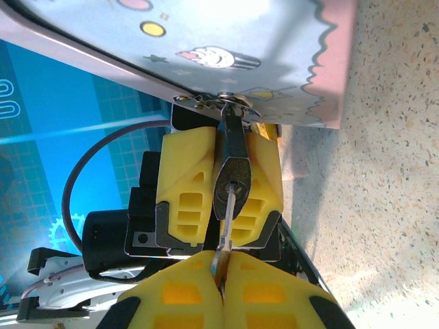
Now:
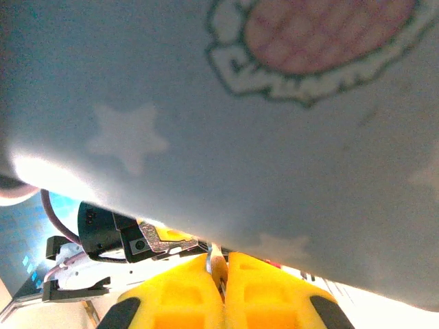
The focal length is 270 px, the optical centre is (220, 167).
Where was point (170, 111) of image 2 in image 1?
out of view
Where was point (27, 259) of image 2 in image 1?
out of view
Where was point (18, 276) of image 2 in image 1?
out of view
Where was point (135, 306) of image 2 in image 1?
on the gripper
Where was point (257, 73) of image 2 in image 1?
out of view
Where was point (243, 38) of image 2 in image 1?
out of view
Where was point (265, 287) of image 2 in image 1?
moved
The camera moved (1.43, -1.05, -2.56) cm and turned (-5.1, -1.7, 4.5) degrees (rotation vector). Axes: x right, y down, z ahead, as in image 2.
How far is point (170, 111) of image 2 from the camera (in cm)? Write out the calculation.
Same point in image 1: out of view, so can't triangulate
Estimated depth ≈ 5.0 cm
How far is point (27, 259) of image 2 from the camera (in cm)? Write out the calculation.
Same point in image 1: out of view, so can't triangulate
Estimated depth ≈ 87.7 cm
